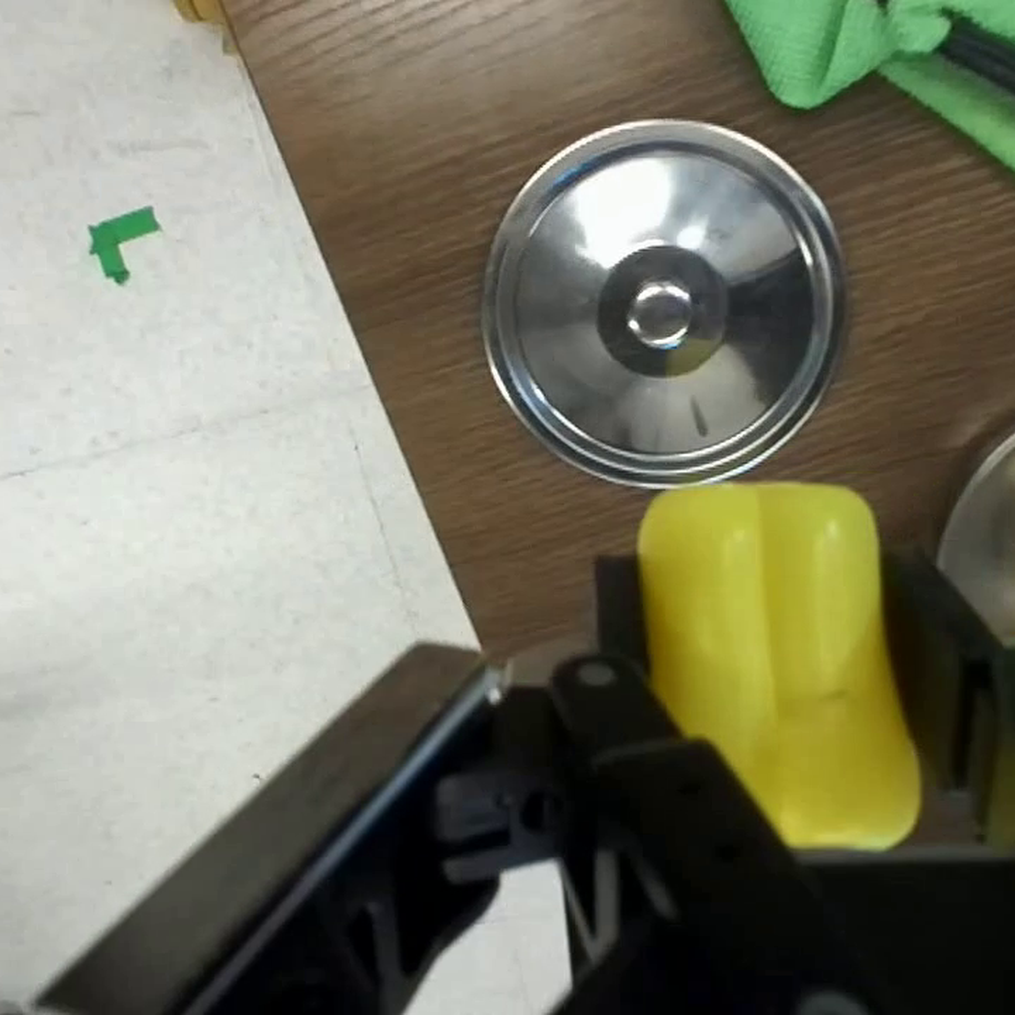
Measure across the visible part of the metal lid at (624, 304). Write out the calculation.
Physical size ~ 9.5 cm
Edges: (484, 304), (842, 304)
Apparent size = 842 - 484 = 358 px
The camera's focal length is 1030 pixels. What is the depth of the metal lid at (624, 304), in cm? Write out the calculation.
Depth = focal length * physical size / apparent size = 1030 * 9.5 / 358 = 27.3 cm
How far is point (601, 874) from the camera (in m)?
0.11
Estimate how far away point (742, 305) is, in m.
0.27
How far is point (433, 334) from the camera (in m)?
0.29
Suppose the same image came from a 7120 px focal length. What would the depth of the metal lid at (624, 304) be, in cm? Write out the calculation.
Depth = focal length * physical size / apparent size = 7120 * 9.5 / 358 = 188.9 cm
